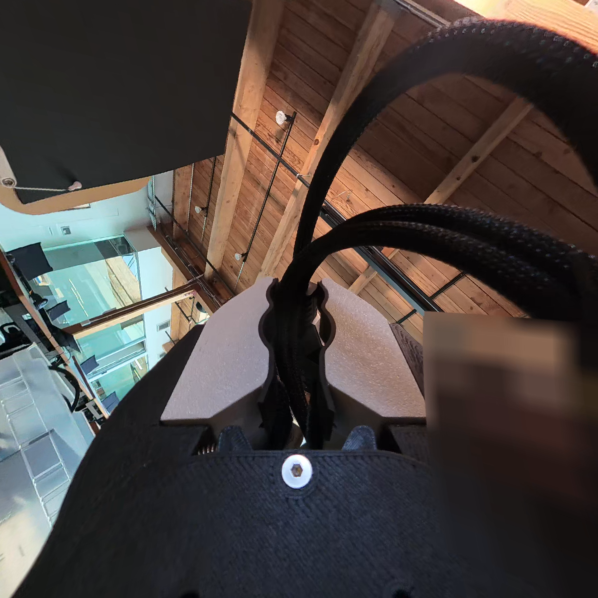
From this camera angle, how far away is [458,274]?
2.341m

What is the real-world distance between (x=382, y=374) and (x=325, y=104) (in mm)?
3244

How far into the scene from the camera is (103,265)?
4.965 metres

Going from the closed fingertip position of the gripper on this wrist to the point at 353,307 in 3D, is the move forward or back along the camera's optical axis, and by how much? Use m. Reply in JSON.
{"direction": "back", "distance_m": 0.041}

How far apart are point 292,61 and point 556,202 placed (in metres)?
2.755

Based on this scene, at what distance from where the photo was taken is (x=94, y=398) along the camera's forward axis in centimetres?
352.2

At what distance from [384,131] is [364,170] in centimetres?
36.0

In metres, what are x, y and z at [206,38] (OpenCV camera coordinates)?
(-0.156, -0.438, 0.422)

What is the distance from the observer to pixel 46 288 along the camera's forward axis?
4435 mm

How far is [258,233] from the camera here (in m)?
4.054

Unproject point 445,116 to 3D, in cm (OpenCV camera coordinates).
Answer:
(116.5, -145.3, 200.0)

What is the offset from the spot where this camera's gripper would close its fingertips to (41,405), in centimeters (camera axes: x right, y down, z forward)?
(-33.8, 15.0, 18.6)

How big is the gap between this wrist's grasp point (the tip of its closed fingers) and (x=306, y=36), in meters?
3.469

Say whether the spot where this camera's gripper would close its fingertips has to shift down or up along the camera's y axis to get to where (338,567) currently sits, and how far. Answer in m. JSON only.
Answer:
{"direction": "down", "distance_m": 0.051}

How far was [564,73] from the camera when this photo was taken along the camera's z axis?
0.043 m

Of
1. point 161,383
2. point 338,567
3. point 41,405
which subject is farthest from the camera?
point 41,405

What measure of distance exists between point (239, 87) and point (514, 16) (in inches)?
99.04

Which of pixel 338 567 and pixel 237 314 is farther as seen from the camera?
pixel 237 314

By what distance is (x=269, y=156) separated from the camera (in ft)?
10.894

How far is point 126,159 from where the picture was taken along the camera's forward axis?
0.439m

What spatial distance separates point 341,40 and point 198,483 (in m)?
3.297

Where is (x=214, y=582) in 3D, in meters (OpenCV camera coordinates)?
(-0.013, 0.042, 0.037)

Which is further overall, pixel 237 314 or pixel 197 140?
pixel 197 140

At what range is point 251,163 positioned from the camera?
11.773 feet

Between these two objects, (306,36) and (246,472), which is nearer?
(246,472)

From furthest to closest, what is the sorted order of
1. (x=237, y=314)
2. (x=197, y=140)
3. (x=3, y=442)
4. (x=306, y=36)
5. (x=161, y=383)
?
1. (x=306, y=36)
2. (x=197, y=140)
3. (x=3, y=442)
4. (x=237, y=314)
5. (x=161, y=383)

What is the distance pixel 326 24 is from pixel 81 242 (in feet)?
17.682
